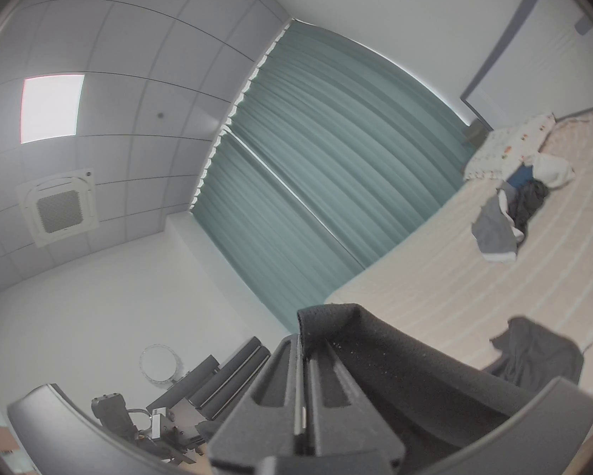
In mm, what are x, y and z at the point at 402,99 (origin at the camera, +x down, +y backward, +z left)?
(-1274, -1300, -971)

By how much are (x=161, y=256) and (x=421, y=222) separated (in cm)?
359.4

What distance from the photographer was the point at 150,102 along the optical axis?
1.277 meters

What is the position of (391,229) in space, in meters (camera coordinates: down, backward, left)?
(-0.077, -1.684, -0.934)

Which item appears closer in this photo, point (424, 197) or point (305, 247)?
point (424, 197)

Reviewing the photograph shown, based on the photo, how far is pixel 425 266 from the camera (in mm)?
744

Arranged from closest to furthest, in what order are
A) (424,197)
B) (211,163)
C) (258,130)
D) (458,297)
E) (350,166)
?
(458,297), (424,197), (350,166), (258,130), (211,163)

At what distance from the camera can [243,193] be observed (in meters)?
2.402

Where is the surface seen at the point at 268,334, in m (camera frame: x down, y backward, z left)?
(1.438, -2.510, 0.412)

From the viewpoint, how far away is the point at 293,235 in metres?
2.225

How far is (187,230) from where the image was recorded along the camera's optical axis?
281.0cm

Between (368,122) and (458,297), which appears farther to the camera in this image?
(368,122)

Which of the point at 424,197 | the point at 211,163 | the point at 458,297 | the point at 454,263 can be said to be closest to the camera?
the point at 458,297

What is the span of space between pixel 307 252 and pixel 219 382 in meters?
1.897

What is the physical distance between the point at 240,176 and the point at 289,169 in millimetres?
754

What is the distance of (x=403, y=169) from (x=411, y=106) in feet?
1.975

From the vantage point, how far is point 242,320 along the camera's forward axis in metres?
2.428

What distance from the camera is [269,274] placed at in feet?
8.492

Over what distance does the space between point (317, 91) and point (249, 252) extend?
220.5 cm

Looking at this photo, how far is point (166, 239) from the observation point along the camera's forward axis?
112.02 inches

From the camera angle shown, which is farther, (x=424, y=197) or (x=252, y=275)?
(x=252, y=275)

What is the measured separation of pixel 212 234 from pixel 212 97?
6.706ft

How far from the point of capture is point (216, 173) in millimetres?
2546
